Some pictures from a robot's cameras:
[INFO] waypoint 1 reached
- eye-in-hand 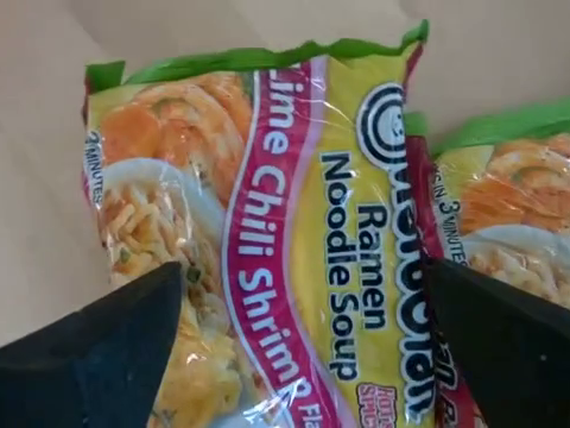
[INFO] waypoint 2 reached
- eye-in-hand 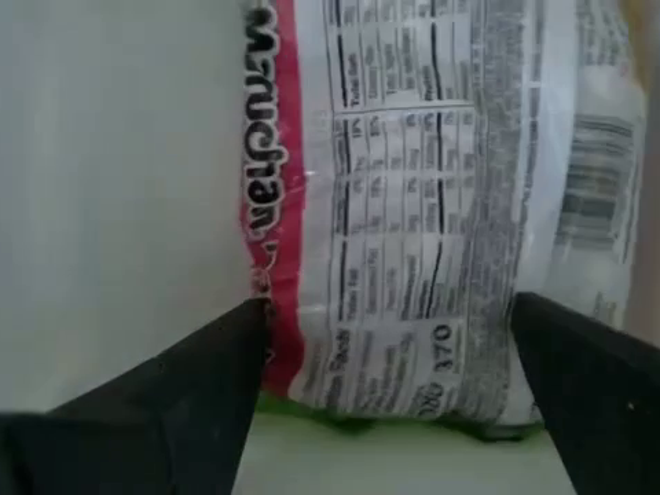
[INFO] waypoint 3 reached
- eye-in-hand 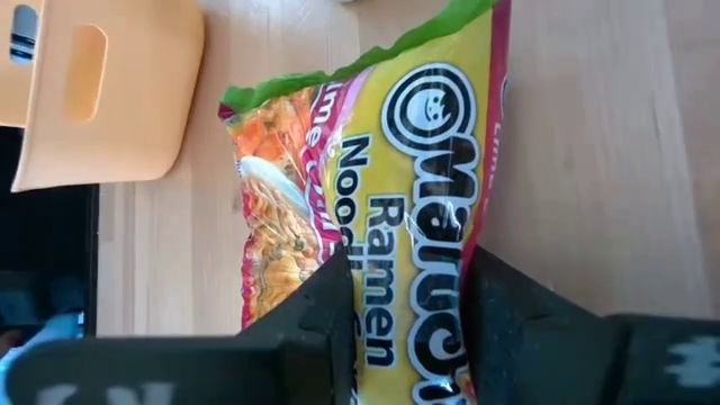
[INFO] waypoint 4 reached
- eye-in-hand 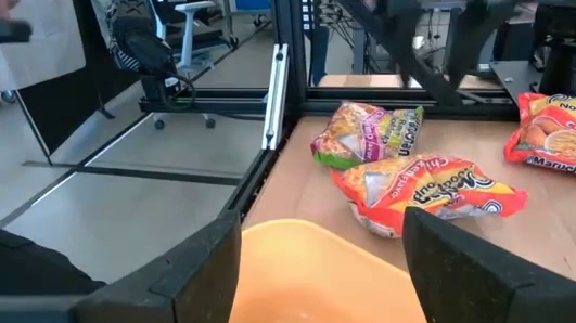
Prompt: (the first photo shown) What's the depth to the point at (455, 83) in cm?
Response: 13.7 cm

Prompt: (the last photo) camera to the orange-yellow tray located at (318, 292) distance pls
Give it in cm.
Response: 22.1 cm

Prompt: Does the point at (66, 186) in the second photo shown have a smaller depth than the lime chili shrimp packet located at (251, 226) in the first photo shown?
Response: no

